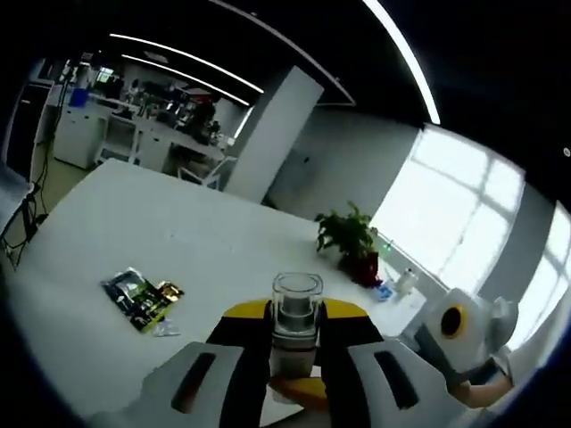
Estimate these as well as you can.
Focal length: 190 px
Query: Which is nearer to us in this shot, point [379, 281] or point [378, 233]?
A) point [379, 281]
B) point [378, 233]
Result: A)
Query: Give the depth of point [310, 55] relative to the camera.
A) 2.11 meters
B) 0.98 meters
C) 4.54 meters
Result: A)
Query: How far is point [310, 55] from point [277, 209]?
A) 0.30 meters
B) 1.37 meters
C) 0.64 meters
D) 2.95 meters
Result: D)
